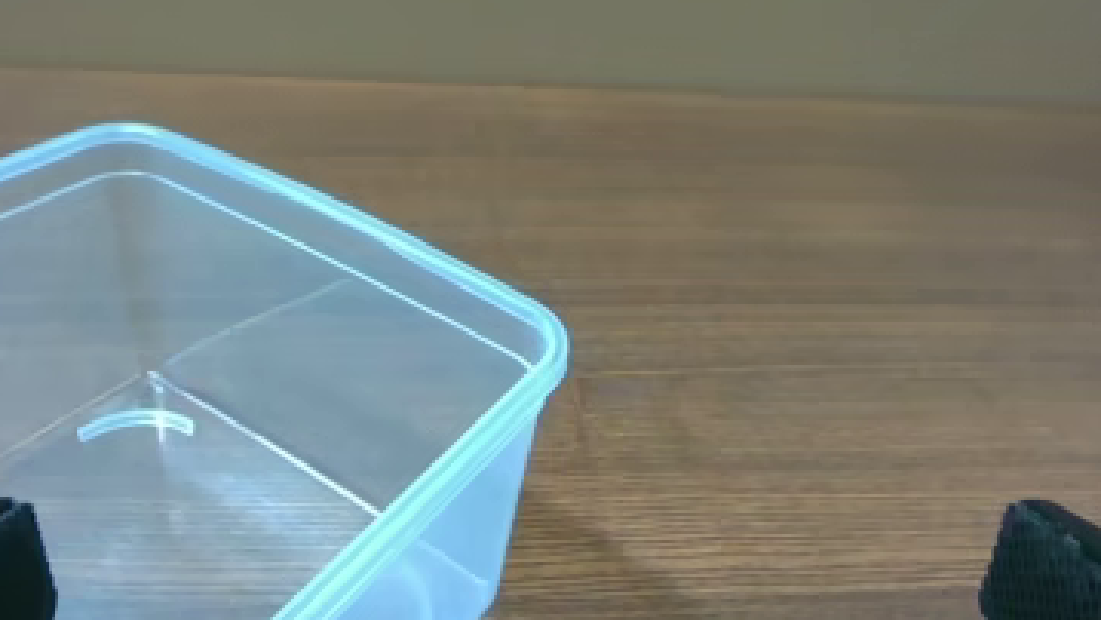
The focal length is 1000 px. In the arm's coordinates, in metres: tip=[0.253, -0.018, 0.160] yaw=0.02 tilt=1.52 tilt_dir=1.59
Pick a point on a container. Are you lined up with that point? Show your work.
Container: pixel (111, 333)
Going straight down, the gripper lands: below the image
Error right in the image ≈ -0.135 m
Error up in the image ≈ 0.217 m
Image right, in the arm's axes = (cos(yaw), sin(yaw)) = (cos(0.02), sin(0.02)) = (1.000, 0.020)
Image up, in the arm's axes = (-sin(yaw), cos(yaw)) = (-0.020, 1.000)
Move = error right × image right + error up × image up = -0.135 × (1.000, 0.020) + 0.217 × (-0.020, 1.000) = (-0.139, 0.214) m
New position = tip + move = (0.253, -0.018) + (-0.139, 0.214) = (0.114, 0.196) m
Length of the move = √((-0.139)² + 0.214²) = 0.255 m
Lined up (within 0.02 m)? 0.255 ≥ 0.02, so no
